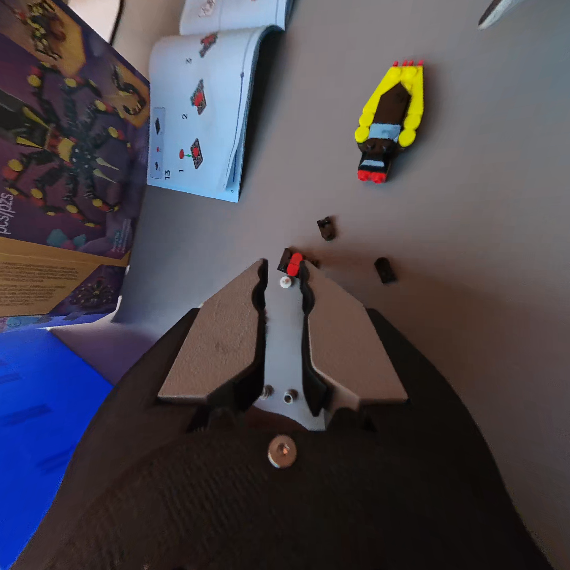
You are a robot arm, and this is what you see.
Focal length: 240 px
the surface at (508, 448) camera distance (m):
0.12
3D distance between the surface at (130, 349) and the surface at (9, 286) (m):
0.09
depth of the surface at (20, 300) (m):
0.16
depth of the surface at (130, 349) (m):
0.22
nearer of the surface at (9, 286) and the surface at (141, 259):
surface at (9, 286)
